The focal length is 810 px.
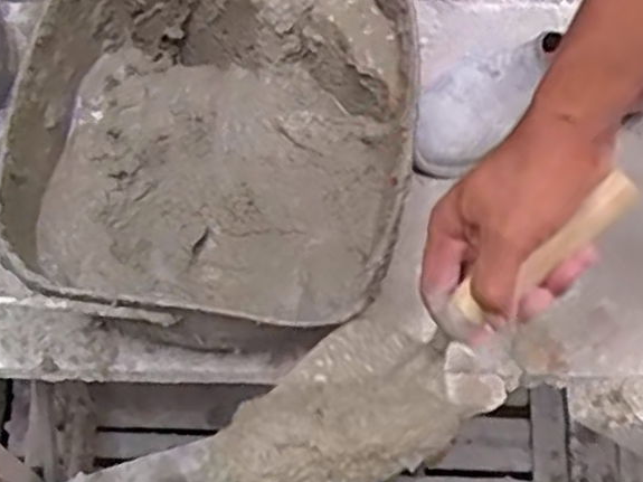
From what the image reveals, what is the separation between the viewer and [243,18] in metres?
0.72

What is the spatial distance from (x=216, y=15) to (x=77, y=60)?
134mm

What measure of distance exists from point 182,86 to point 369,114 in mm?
181

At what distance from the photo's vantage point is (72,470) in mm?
1904

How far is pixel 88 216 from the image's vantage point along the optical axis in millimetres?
665

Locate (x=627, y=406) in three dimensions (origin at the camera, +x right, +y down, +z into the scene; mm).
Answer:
(263, 143, 724)

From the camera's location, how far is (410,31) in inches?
25.73

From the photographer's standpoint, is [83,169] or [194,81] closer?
[83,169]

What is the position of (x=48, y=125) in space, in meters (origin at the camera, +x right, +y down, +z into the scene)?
(-0.230, -0.097, 0.666)

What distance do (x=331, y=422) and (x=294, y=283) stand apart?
251mm

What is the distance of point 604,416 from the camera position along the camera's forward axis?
2.374 feet

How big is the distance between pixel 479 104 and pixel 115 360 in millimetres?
415

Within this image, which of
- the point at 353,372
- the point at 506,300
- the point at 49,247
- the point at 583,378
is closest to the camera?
the point at 506,300

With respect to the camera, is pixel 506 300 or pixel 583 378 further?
pixel 583 378

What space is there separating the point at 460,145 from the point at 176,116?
0.876 ft

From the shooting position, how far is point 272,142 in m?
0.71

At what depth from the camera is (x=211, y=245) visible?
70.1 cm

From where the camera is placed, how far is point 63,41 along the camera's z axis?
0.68 metres

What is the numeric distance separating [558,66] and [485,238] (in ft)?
0.30

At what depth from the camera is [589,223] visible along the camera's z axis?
1.519 feet

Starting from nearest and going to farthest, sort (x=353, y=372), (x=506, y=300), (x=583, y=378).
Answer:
(x=506, y=300) < (x=353, y=372) < (x=583, y=378)

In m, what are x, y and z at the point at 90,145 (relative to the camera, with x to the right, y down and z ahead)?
(-0.206, -0.085, 0.705)
